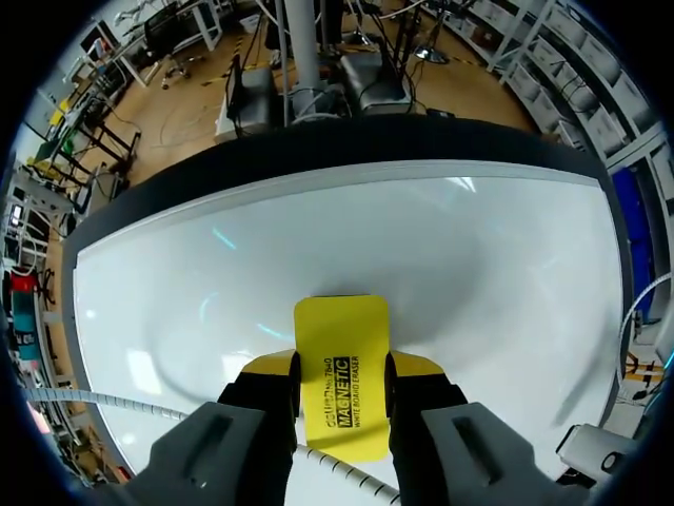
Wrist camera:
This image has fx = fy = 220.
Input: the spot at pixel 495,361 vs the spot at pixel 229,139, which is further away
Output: The spot at pixel 229,139 is more distant.
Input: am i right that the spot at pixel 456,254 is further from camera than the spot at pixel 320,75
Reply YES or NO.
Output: NO
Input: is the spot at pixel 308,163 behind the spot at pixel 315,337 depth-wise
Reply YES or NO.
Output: YES
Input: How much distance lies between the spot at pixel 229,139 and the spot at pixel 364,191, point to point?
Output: I'd say 0.825 meters.
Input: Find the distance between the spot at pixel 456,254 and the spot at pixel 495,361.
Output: 0.092 meters
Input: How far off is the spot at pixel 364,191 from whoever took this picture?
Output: It's about 0.148 meters away.
